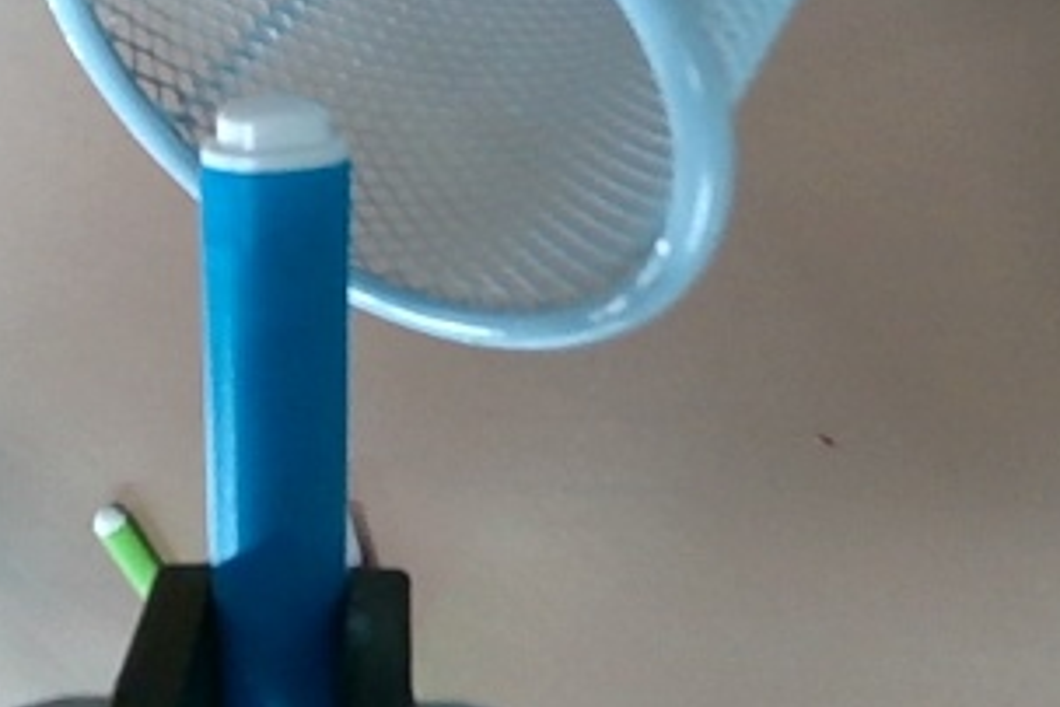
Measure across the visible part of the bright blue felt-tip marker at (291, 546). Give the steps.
True size: about 1.3 cm
Edge pixels: (215, 546), (344, 546)
Size in pixels = 344 - 215 = 129 px
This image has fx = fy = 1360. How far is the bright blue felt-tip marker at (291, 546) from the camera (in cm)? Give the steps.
Distance from the camera = focal length * true size / size in pixels = 1360 * 1.3 / 129 = 13.7 cm
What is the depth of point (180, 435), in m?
0.535
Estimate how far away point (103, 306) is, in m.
0.487
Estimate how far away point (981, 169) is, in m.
0.232
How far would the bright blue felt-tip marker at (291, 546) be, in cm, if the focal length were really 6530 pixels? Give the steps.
Distance from the camera = focal length * true size / size in pixels = 6530 * 1.3 / 129 = 65.8 cm
